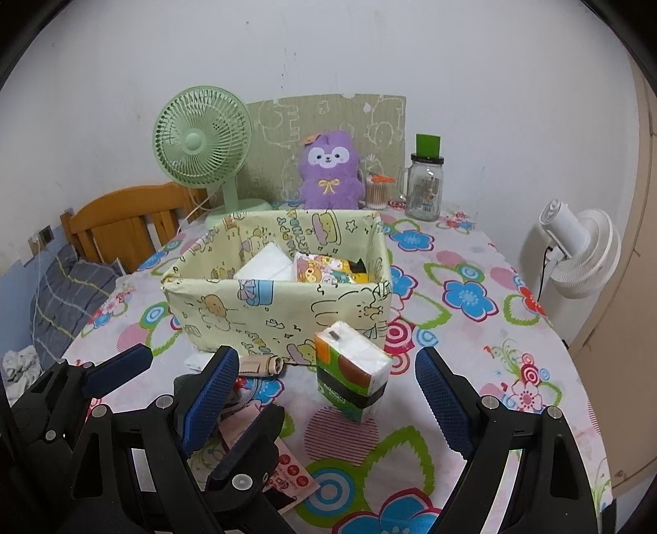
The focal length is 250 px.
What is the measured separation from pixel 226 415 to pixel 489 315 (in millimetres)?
312

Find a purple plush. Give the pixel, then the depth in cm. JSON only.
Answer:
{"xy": [329, 173], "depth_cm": 50.3}

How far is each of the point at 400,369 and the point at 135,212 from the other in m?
0.93

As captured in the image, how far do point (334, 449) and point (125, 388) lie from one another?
236 mm

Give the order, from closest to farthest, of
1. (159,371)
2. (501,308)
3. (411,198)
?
(159,371), (501,308), (411,198)

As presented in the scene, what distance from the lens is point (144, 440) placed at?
5.0cm

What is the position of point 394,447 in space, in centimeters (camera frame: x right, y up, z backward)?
(5.3, -12.9, -16.1)

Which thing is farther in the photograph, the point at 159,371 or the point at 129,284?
the point at 129,284

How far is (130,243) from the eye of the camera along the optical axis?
0.76 m

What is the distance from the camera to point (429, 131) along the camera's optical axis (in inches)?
20.42

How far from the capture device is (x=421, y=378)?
0.351 ft

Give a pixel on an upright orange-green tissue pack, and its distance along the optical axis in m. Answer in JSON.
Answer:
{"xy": [353, 378], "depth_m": 0.155}

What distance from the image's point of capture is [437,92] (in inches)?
17.79

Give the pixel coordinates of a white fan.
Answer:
[583,251]

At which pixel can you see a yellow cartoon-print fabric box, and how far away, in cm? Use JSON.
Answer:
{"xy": [263, 312], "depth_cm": 19.0}

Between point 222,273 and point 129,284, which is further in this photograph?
point 129,284

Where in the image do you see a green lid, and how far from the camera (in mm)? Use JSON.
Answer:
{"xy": [428, 146], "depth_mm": 429}

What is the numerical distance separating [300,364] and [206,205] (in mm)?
634

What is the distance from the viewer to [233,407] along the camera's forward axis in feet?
0.63

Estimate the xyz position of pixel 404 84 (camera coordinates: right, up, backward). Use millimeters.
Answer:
(191, 478, -456)

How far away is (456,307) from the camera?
28.5 cm

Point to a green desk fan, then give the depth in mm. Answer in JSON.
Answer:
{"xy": [205, 152], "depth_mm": 394}

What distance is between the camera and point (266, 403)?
201 mm
